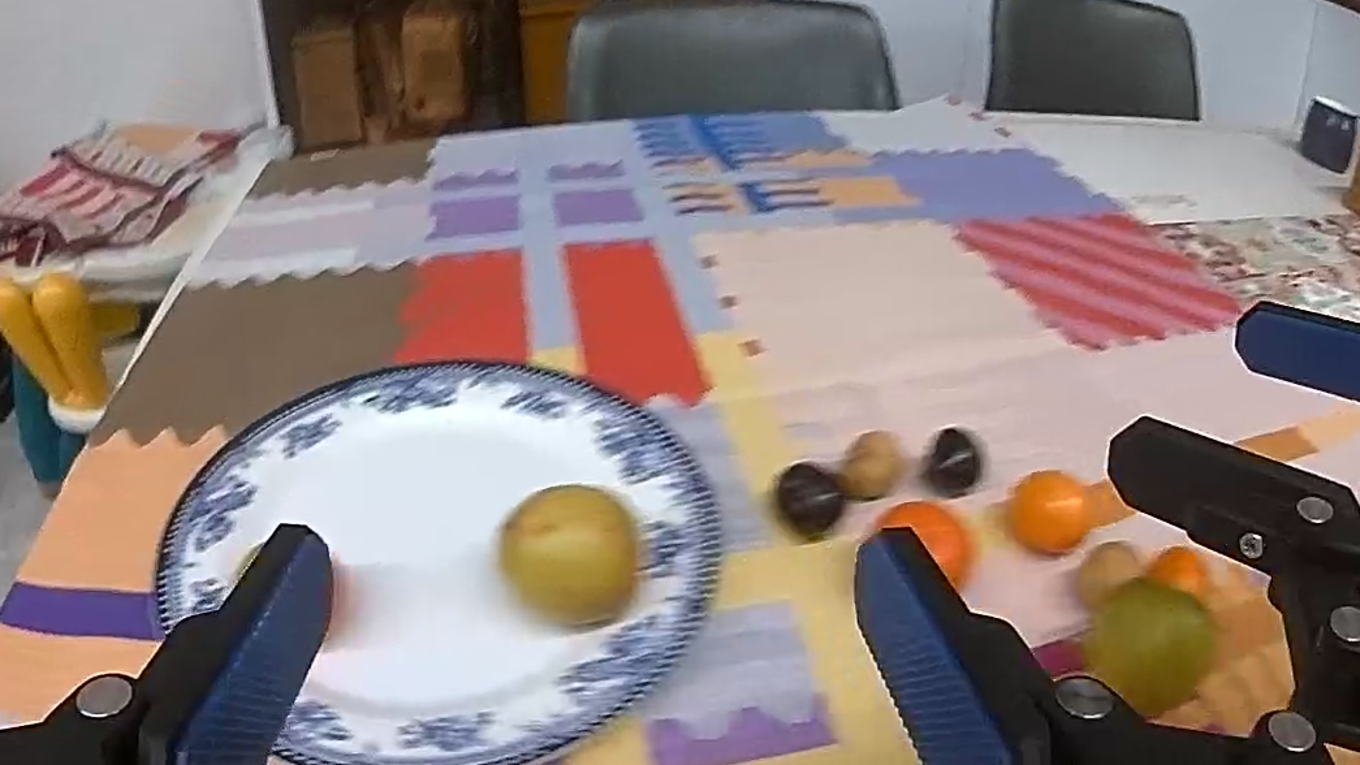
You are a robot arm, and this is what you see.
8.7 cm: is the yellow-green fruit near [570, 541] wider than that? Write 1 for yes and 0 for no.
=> 0
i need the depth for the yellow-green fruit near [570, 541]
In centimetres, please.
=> 24.6 cm
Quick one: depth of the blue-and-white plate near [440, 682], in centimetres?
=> 24.4 cm
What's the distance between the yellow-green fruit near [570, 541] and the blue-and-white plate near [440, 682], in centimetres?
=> 6.7 cm
